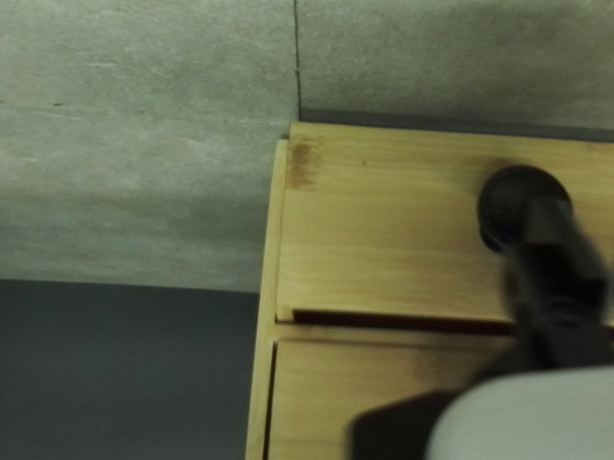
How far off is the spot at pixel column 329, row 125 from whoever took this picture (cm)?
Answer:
23.6 cm.
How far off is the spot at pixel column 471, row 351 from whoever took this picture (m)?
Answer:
0.213 m.
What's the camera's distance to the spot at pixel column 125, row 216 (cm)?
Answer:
37.3 cm.
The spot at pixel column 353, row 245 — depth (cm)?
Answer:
22.0 cm.
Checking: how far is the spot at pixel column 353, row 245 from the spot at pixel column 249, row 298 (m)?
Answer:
0.346 m.
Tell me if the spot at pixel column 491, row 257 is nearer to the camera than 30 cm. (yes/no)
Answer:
Yes.
